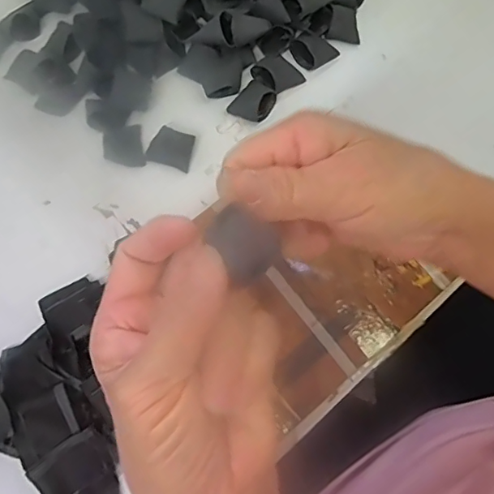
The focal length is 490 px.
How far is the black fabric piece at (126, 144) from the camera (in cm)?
44.9
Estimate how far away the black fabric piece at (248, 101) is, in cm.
45.9
